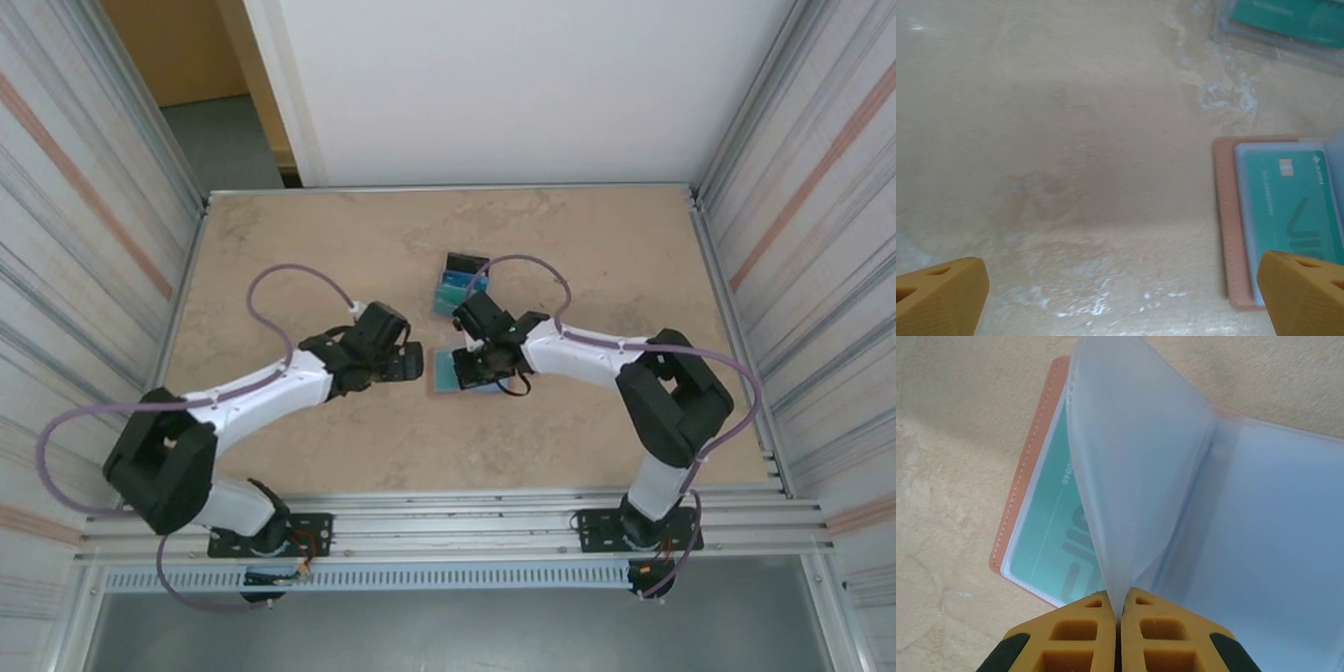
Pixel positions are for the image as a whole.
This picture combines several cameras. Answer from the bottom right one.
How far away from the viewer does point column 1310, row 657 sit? About 0.105 metres from the camera.
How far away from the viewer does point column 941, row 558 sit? About 0.157 metres from the camera.
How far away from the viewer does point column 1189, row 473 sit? About 0.111 metres from the camera.
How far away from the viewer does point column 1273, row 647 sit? About 0.109 metres from the camera.
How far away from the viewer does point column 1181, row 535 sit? About 0.115 metres from the camera.
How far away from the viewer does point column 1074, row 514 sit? About 0.114 metres from the camera.
